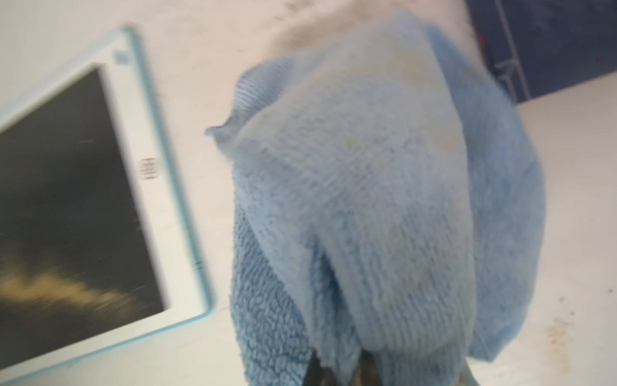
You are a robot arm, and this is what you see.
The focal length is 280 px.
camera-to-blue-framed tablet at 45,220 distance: 23.5 cm
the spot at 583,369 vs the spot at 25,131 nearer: the spot at 583,369
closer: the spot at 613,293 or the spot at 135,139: the spot at 613,293
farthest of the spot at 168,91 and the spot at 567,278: the spot at 168,91
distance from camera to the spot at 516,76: 12.0 cm
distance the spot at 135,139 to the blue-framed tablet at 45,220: 10.1 cm
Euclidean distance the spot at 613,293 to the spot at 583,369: 3.6 cm
